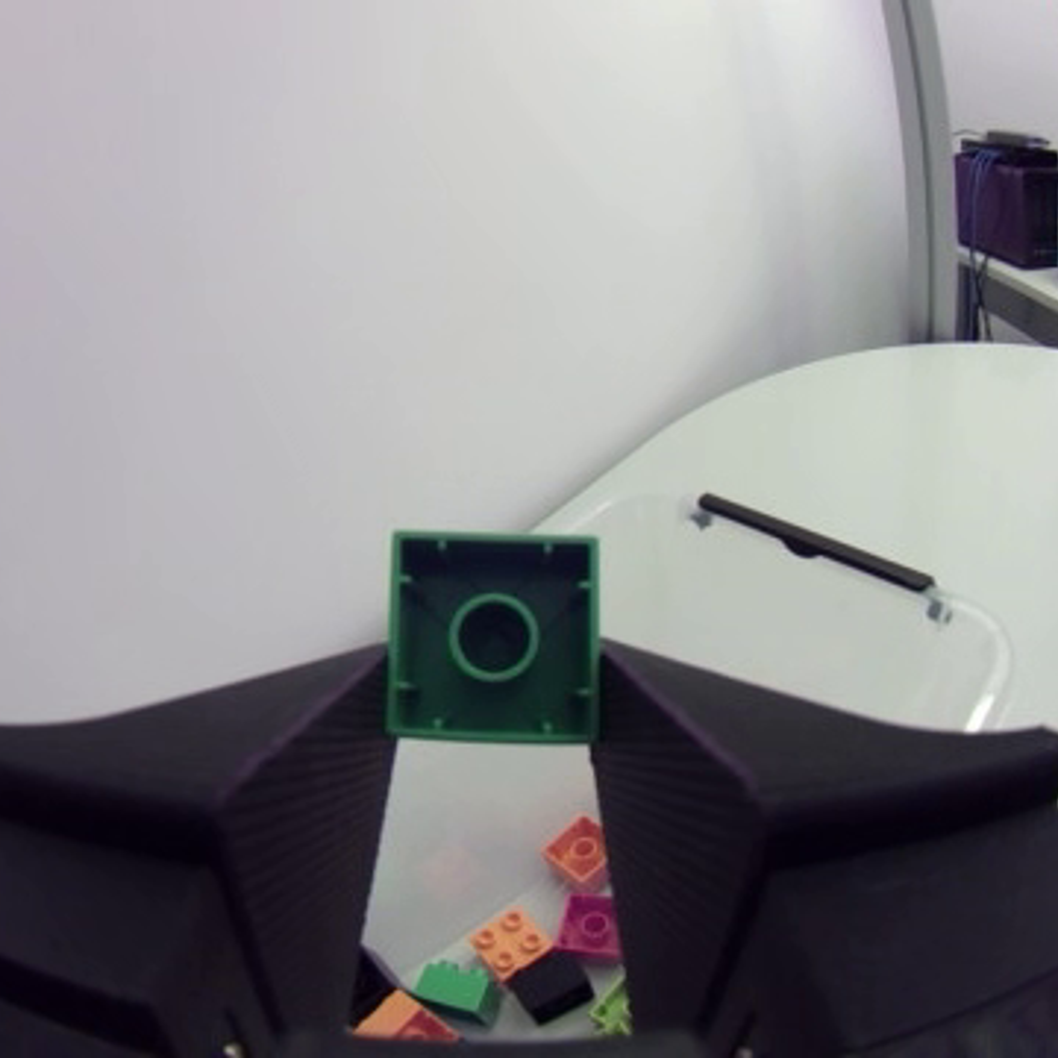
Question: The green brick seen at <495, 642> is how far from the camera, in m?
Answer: 0.104 meters

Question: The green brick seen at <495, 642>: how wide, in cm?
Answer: 3.2 centimeters

